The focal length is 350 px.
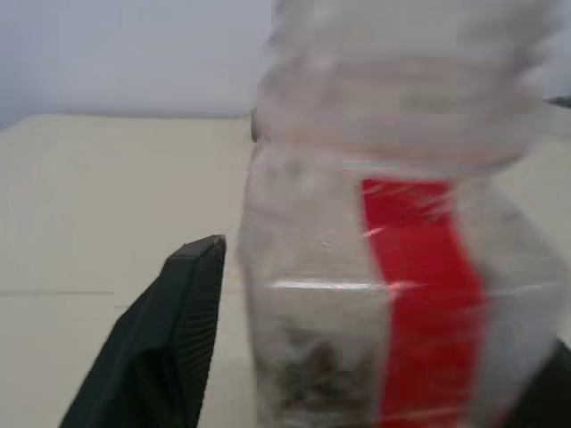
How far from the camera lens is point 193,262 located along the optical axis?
76 millimetres

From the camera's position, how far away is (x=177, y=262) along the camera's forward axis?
0.077 m

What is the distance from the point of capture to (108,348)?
0.200ft

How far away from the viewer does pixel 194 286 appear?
7.0 cm
